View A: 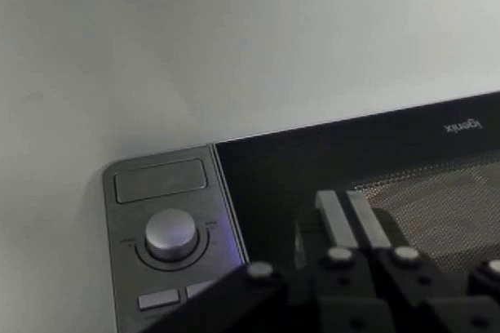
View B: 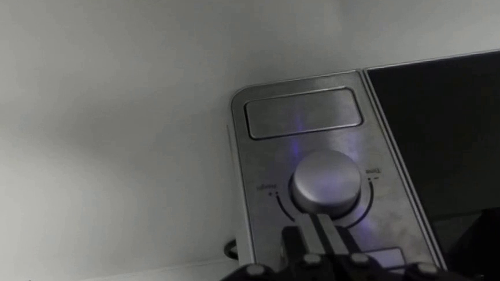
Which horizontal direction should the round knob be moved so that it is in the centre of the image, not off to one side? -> left
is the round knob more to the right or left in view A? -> left
